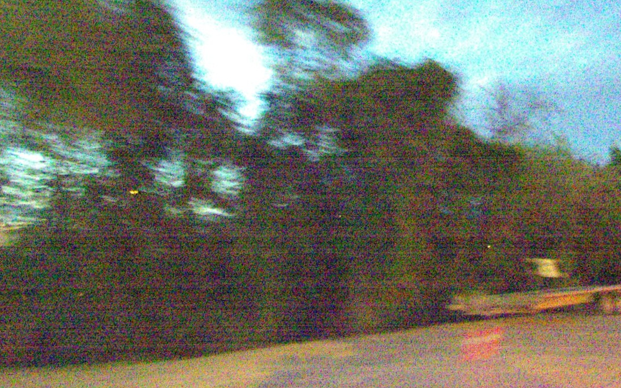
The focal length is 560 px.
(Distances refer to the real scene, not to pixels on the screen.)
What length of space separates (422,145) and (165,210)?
19.1 feet

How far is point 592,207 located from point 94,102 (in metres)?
15.8

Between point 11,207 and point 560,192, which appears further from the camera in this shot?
point 560,192

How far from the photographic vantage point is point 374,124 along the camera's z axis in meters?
12.2

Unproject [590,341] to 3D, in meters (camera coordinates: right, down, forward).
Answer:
(4.60, 2.33, 9.33)

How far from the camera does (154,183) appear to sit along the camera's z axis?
1134 centimetres

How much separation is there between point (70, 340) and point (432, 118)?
8.26 metres

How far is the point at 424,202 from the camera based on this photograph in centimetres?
1269

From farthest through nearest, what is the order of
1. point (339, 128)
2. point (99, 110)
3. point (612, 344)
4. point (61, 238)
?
point (339, 128)
point (61, 238)
point (612, 344)
point (99, 110)

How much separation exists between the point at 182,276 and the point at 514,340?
7.94 m

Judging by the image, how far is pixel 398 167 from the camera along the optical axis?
12347 millimetres

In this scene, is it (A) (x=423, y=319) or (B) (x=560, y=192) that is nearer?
(A) (x=423, y=319)

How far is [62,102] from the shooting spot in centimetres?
740

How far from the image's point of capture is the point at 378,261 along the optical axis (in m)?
13.1

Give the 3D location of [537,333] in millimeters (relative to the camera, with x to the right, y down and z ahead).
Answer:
(4094, 2433, 10233)

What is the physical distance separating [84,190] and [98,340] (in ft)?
8.96

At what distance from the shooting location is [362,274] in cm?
1303

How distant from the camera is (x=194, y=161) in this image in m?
11.4

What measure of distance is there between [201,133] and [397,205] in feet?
14.8

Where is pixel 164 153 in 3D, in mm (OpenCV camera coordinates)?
(-3552, -946, 13608)

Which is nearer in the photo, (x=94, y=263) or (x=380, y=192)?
(x=94, y=263)

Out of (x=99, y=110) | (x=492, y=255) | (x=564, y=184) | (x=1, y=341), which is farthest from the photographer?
(x=564, y=184)

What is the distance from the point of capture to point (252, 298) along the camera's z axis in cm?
1312
